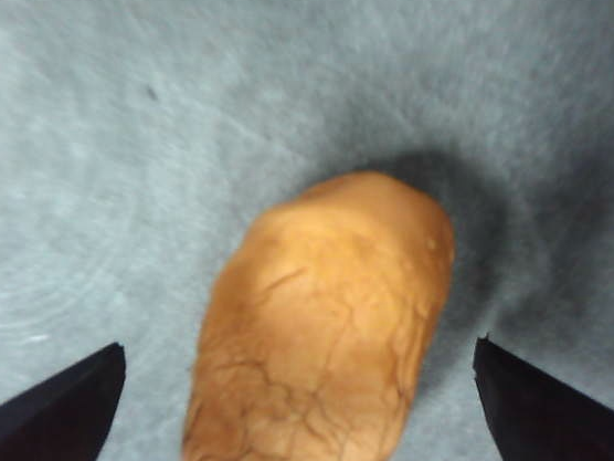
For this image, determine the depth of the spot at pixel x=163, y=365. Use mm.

About 166 millimeters.

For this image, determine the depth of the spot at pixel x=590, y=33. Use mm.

About 114 millimeters.

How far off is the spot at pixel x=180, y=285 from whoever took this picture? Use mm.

About 159 millimeters.

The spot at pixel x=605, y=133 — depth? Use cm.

About 11.7 centimeters.

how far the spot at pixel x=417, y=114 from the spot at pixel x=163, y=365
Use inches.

About 4.5 inches.

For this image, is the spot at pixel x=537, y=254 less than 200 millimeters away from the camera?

Yes.

